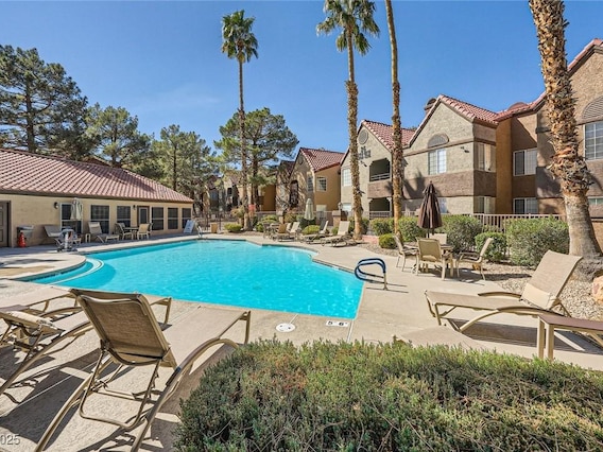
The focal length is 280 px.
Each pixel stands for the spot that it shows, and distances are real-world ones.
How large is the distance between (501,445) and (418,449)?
1.51 ft

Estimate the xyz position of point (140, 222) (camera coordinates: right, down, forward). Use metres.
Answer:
(-12.62, -0.28, 21.70)

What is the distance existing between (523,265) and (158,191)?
25.0 metres

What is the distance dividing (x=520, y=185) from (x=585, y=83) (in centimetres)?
619

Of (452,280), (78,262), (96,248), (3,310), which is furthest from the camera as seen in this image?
(96,248)

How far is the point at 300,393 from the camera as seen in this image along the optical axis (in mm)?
1918

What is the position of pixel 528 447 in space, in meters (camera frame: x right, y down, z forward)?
(1.21, 1.19, 1.50)

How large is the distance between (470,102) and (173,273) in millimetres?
22484

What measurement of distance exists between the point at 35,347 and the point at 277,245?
571 inches

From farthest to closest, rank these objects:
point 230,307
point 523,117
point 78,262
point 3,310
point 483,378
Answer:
point 523,117, point 78,262, point 230,307, point 3,310, point 483,378

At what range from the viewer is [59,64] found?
2593 cm

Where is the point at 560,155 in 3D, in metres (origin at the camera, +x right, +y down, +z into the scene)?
(7.18, -1.96, 7.81)

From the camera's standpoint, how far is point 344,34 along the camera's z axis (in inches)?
692

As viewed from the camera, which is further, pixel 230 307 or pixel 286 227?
pixel 286 227

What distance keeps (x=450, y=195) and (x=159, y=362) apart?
64.1ft

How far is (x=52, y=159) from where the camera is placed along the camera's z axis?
19645 millimetres

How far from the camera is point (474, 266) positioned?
865 cm

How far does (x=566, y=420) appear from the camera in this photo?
1.62 m

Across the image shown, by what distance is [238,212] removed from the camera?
2848 centimetres

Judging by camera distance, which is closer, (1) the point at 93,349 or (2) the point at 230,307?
(1) the point at 93,349

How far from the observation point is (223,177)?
32.1 metres

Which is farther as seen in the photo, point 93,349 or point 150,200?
point 150,200

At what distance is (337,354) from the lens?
2.46m
